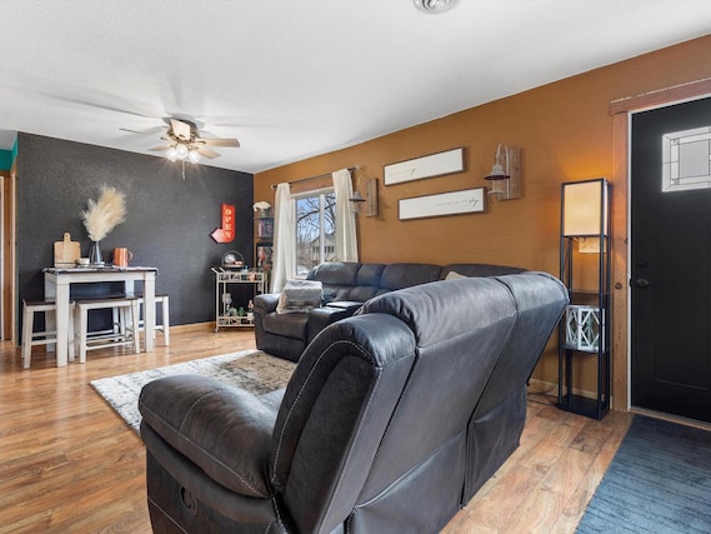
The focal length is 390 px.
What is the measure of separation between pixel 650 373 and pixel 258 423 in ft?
9.19

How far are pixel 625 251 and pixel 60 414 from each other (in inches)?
156

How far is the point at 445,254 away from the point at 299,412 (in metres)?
3.14

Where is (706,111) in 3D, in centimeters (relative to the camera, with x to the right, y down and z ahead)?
(217, -96, 243)

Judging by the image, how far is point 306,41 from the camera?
247 cm

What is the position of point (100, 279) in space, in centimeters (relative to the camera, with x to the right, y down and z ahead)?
(-264, 13, 396)

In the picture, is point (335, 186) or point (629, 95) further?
point (335, 186)

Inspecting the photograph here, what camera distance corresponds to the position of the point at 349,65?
9.13 ft

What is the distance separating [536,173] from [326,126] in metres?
2.14

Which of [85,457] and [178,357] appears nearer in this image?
[85,457]

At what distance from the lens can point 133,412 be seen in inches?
99.4

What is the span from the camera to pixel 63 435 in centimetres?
222

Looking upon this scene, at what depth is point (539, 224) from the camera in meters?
3.14

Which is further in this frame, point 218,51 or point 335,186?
point 335,186

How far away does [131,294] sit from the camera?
4561 mm

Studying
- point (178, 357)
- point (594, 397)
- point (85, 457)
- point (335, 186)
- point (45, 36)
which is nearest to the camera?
point (85, 457)

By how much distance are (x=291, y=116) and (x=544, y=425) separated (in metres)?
3.35

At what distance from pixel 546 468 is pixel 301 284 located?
2.68m

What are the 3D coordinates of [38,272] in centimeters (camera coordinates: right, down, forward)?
(-361, 5, 433)

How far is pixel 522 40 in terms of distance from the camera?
247cm

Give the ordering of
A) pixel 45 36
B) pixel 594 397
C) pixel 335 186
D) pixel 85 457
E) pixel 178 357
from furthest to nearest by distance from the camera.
1. pixel 335 186
2. pixel 178 357
3. pixel 594 397
4. pixel 45 36
5. pixel 85 457

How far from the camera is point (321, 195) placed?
539cm

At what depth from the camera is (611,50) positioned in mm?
2598
